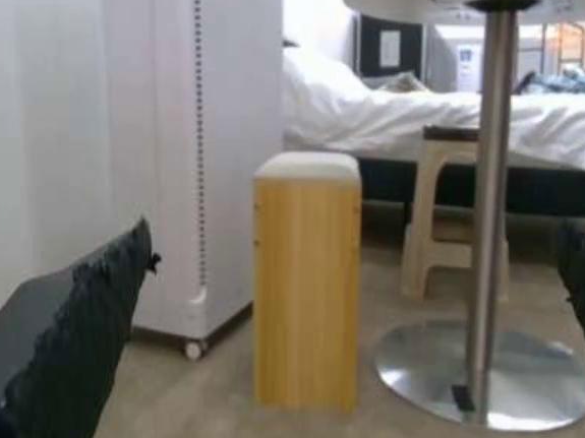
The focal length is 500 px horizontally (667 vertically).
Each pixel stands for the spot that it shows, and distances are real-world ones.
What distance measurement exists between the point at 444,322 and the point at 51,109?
1.238 m

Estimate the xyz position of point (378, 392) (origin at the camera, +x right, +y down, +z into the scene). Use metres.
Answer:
(0.196, 0.297, 1.097)

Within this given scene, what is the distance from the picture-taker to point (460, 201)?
177.0 centimetres

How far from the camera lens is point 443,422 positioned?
3.251 feet

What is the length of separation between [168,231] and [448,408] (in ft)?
2.343

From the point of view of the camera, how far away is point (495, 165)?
3.487 feet

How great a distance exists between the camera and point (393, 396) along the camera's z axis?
108.0 cm

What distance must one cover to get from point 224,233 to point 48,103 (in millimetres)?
617

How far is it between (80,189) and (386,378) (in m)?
1.057

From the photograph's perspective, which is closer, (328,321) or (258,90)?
(328,321)

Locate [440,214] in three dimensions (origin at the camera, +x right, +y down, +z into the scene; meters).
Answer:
(0.535, -0.010, 1.760)

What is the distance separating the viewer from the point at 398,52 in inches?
176.51

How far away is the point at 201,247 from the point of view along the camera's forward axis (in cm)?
119.7

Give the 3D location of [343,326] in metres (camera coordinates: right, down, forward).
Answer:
(0.105, 0.167, 1.006)

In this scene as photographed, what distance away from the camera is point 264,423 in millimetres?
1001

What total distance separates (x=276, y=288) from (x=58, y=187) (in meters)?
0.842

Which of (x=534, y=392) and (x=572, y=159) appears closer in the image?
(x=534, y=392)

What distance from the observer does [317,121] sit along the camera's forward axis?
2.191 metres

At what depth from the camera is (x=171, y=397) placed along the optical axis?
1.090 m

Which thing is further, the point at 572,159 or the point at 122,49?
the point at 572,159

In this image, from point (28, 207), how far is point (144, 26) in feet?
1.858
